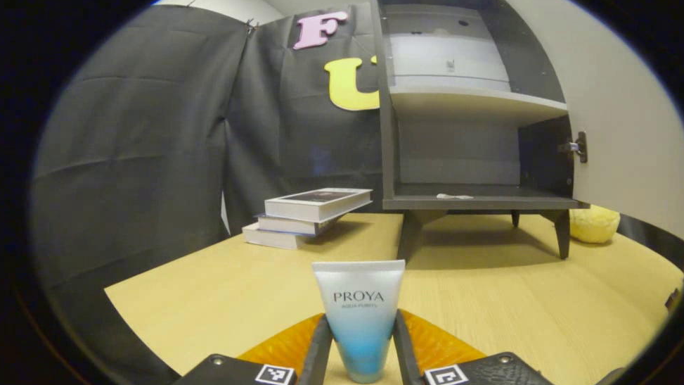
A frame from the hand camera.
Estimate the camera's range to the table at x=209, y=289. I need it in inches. About 12.1 in.
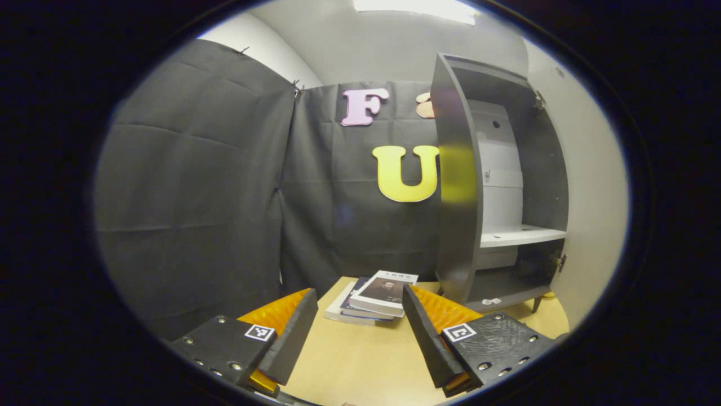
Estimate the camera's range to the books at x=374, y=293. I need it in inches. About 19.7 in.
